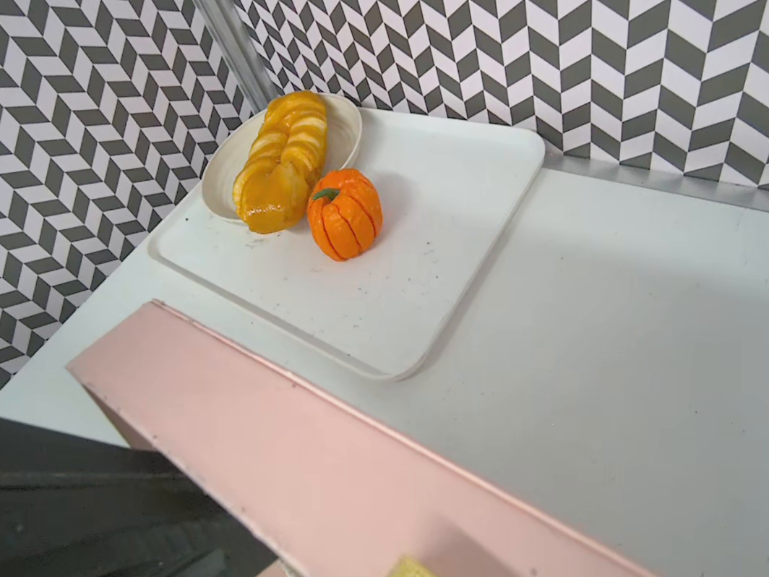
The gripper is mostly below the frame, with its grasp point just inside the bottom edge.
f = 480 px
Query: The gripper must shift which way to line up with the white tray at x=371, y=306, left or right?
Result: right
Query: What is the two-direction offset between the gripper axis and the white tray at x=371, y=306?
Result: 31 millimeters right, 105 millimeters down
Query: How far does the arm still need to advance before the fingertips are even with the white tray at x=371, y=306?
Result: 288 millimeters
